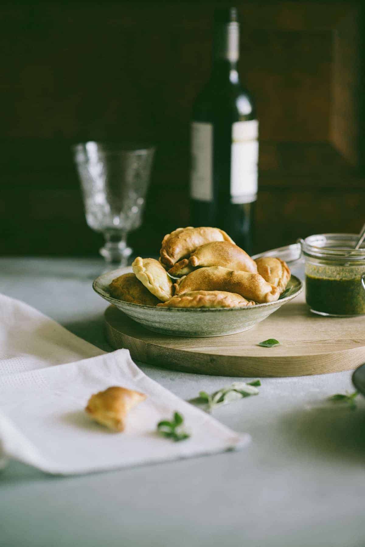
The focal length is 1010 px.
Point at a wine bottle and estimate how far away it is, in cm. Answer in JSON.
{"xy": [225, 141], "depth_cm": 115.7}
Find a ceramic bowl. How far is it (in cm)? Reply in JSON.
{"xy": [194, 317], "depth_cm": 89.1}
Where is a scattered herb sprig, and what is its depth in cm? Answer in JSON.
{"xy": [230, 393], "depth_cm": 83.7}
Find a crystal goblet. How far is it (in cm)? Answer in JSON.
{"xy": [114, 191], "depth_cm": 125.2}
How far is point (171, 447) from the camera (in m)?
0.759
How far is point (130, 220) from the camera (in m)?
1.281
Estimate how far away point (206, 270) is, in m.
0.924
